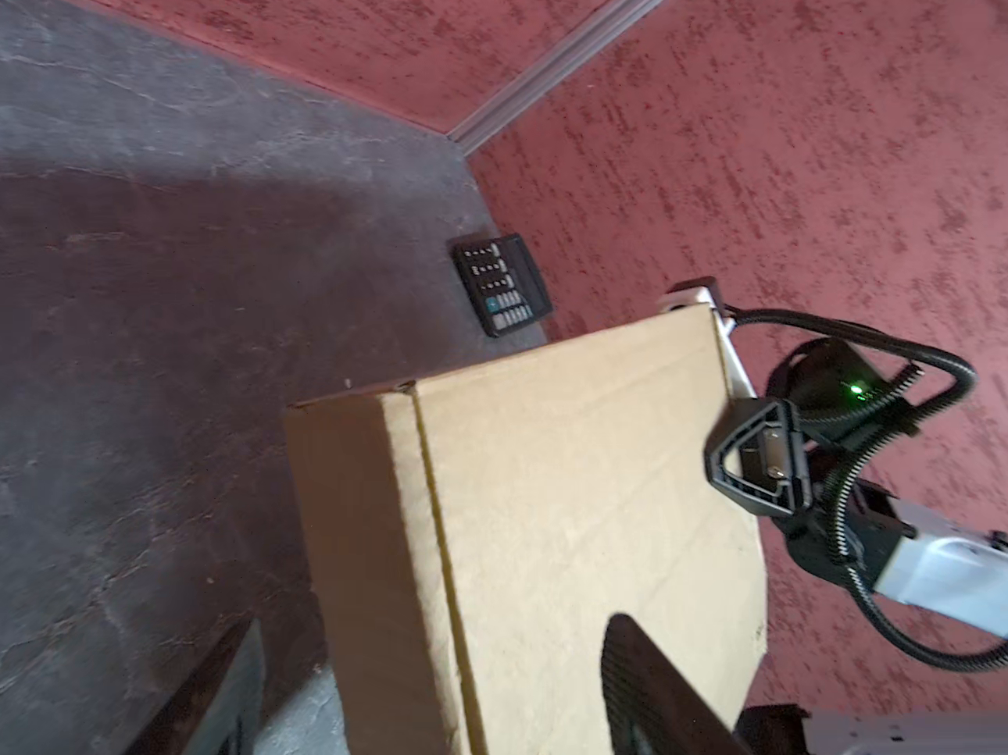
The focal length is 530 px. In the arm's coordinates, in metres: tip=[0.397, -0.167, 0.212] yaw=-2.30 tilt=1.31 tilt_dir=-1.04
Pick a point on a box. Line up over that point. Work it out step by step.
Box: at (508, 500)
Going straight down, the gripper lands at: (24, 746)
Gap right in the picture ≈ 0.044 m
Gap up in the picture ≈ 0.044 m
Picture right, in the arm's axes = (cos(yaw), sin(yaw)) = (cos(-2.30), sin(-2.30)) = (-0.666, -0.746)
Picture up, in the arm's axes = (-sin(yaw), cos(yaw)) = (0.746, -0.666)
Move = gap right * picture right + gap up * picture up = 0.044 * (-0.666, -0.746) + 0.044 * (0.746, -0.666) = (0.004, -0.062) m
New position = tip + move = (0.397, -0.167) + (0.004, -0.062) = (0.401, -0.229) m
Distance to move = sqrt(0.004^2 + (-0.062)^2) = 0.062 m
Lined up already (within 0.02 m)? 0.062 >= 0.02, so no
